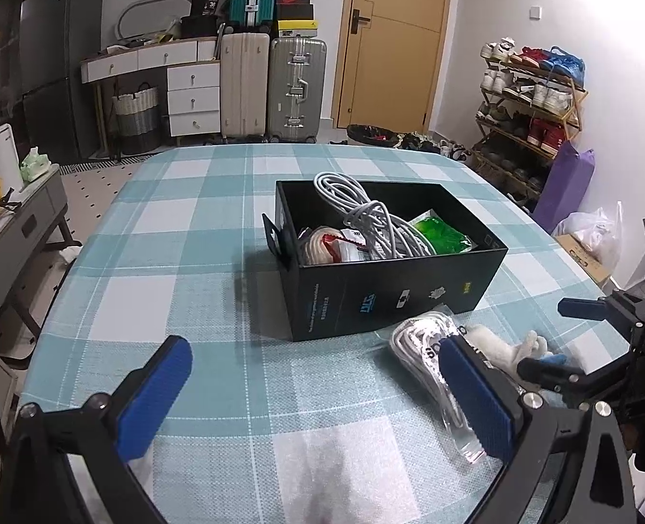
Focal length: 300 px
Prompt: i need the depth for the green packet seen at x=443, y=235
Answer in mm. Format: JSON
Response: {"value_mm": 262}

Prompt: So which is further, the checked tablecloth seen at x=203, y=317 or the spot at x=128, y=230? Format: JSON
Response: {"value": "spot at x=128, y=230"}

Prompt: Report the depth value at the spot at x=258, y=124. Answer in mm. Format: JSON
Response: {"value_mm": 1720}

